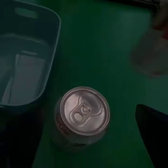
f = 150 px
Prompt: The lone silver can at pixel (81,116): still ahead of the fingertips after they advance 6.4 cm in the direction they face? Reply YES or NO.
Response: NO

